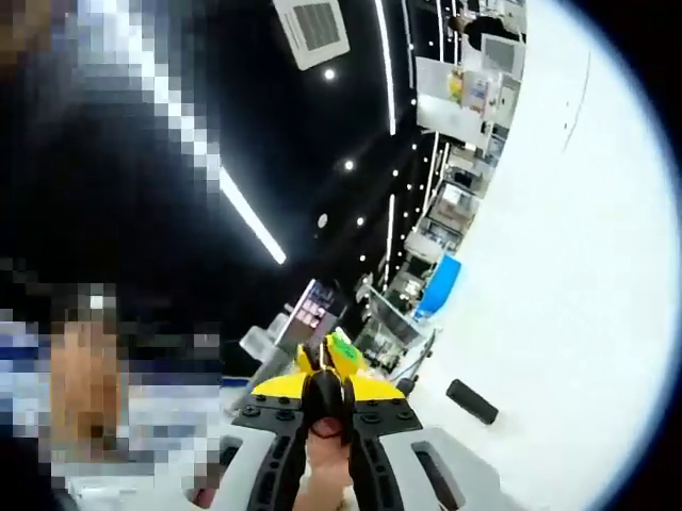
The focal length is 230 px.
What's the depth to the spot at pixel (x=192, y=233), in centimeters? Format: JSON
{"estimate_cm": 211.6}

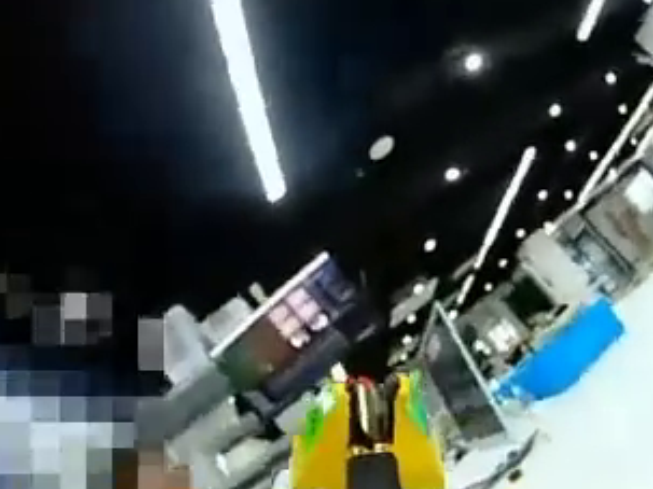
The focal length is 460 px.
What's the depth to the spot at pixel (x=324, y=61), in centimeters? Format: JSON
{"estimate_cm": 287.8}

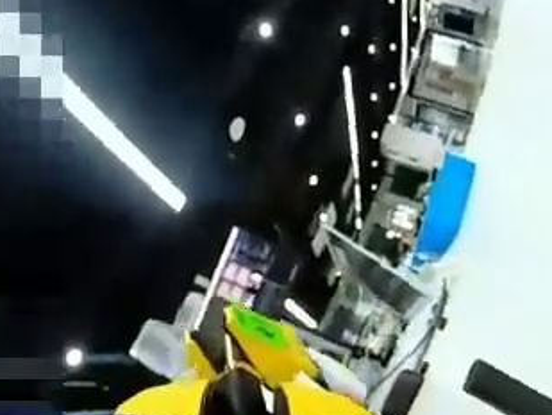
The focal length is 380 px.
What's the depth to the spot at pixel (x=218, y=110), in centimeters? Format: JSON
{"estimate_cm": 347.6}

